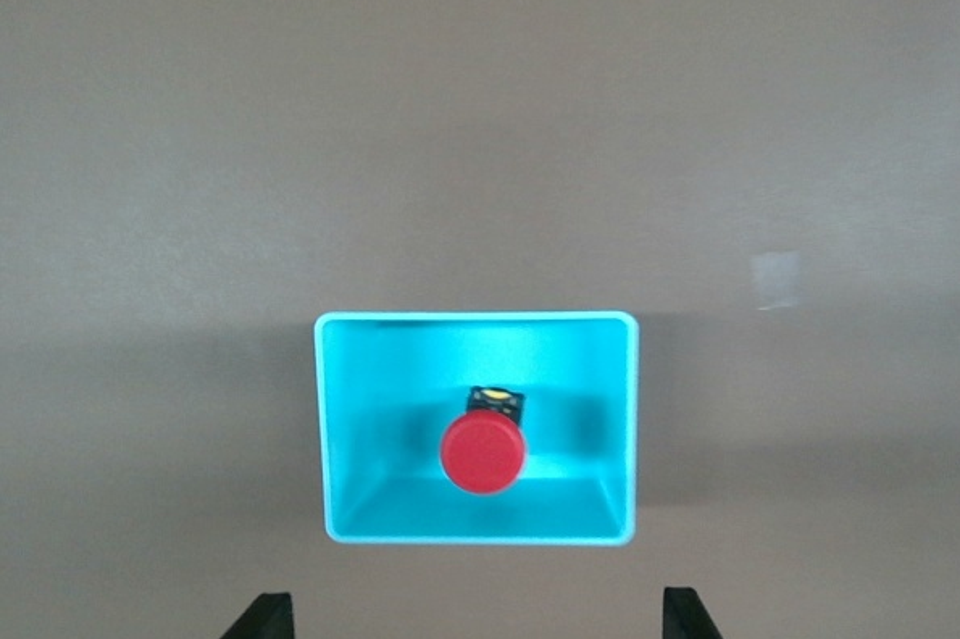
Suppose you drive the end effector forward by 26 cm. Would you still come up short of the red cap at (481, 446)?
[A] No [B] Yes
A

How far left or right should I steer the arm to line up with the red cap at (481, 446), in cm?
left: 0.7 cm

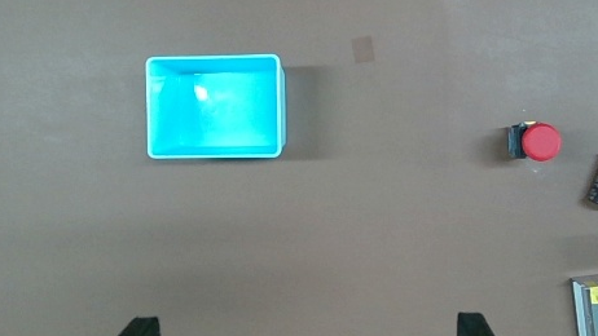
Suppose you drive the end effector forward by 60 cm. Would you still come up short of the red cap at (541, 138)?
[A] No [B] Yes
A

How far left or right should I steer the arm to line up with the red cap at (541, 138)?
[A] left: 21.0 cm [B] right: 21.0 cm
B

